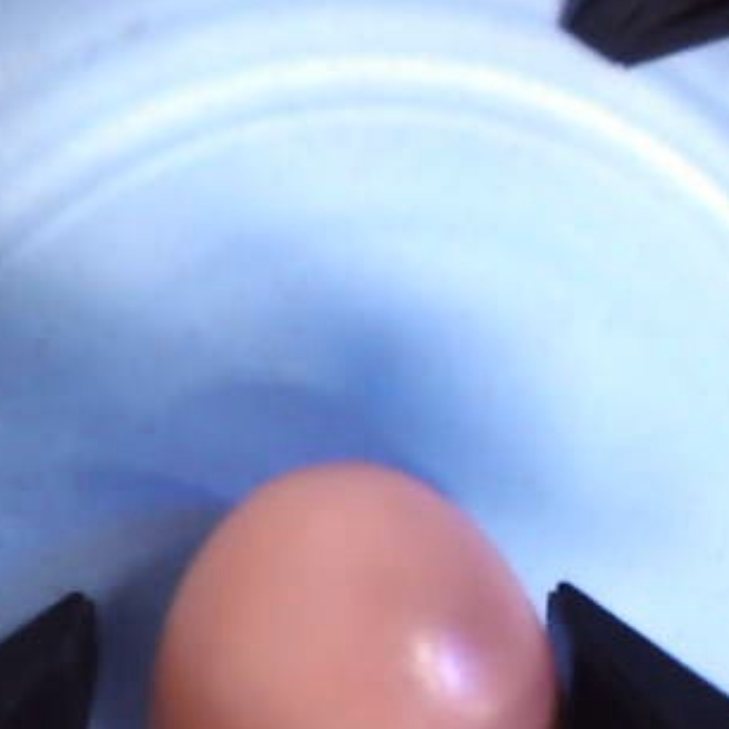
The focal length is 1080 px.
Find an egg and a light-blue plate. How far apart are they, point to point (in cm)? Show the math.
Egg: pixel (358, 713), depth ≈ 9.8 cm
Light-blue plate: pixel (160, 160), depth ≈ 14.7 cm
Gap across the image ≈ 6.4 cm
Depth gap = 14.7 − 9.8 = 4.9 cm
Straight-line distance = √(gap across the image² + depth gap²) = √(6.4² + 4.9²) = 8.1 cm
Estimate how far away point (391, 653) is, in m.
0.101
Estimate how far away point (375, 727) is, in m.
0.098
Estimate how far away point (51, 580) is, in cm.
14.2
